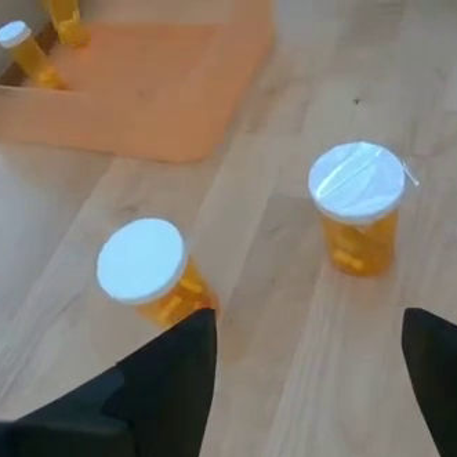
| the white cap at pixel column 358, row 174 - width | 0.04 metres. |
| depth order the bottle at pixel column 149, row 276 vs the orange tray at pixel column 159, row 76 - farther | The orange tray. |
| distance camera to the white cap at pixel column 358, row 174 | 0.21 metres. |
